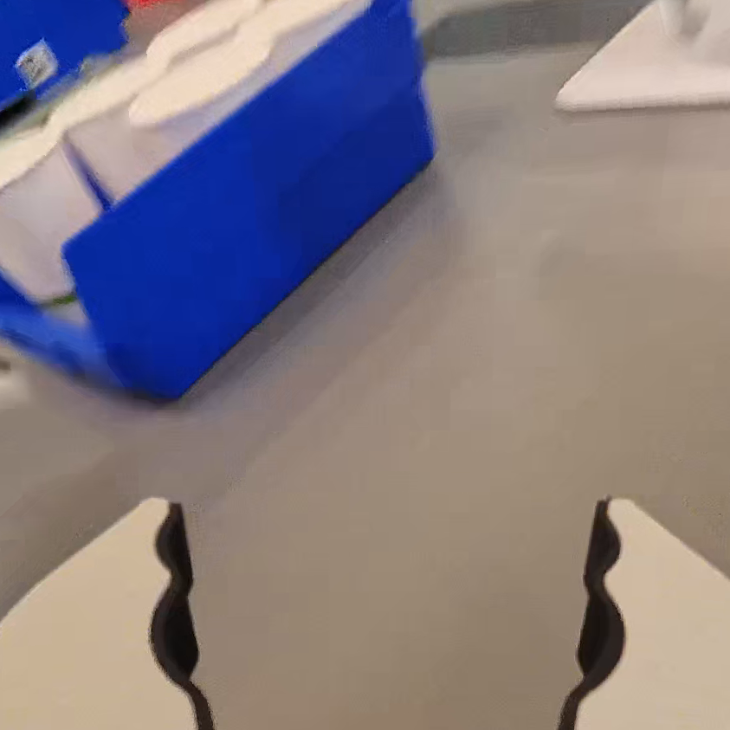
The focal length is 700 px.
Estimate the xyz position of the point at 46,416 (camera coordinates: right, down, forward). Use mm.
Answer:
(-203, 42, 464)

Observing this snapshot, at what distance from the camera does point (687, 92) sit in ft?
1.524

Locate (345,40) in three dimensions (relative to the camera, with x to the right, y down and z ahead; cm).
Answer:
(-0.8, -16.8, 45.7)

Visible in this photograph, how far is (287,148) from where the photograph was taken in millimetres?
440

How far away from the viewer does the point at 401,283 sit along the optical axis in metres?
0.424

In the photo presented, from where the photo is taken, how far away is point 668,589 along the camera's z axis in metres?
0.093

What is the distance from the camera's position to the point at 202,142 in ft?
1.306

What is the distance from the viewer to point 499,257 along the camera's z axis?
40.7 centimetres

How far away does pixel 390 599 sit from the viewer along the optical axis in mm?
245

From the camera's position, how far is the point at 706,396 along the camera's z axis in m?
0.270

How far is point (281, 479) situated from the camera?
0.326m
